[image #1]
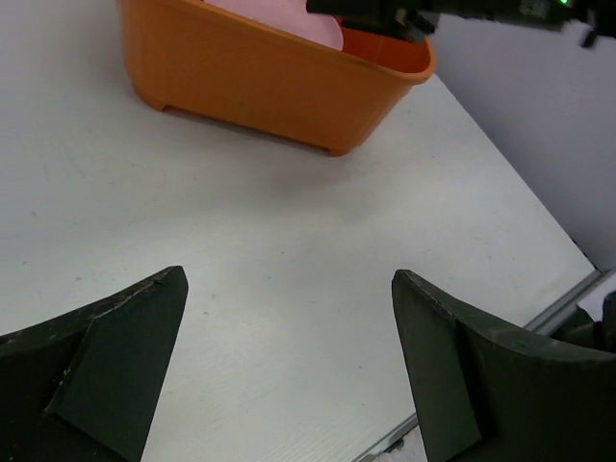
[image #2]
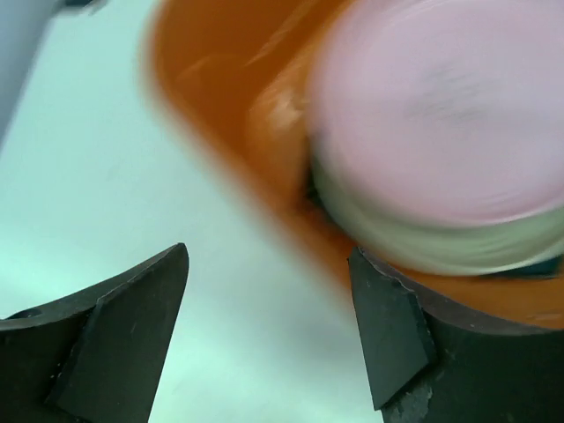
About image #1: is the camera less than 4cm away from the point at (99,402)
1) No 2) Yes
1

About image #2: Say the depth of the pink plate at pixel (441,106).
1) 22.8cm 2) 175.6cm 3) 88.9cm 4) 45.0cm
1

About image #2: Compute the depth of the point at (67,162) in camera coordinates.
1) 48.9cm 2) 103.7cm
1

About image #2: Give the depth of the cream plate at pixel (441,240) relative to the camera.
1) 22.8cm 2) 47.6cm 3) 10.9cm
1

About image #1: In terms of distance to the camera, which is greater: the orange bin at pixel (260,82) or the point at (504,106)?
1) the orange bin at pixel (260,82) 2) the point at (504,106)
2

